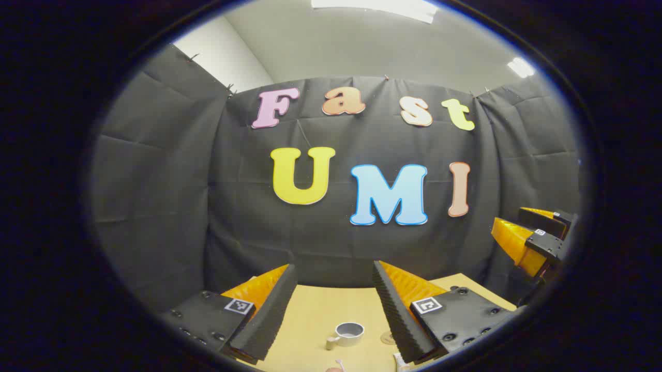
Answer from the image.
estimated depth of point (348, 306)	449 mm
range point (325, 162) to point (278, 128)	308 mm
depth reading for point (286, 133)	712 mm
point (325, 162) camera distance	679 mm
point (200, 249) depth (from camera)	647 mm
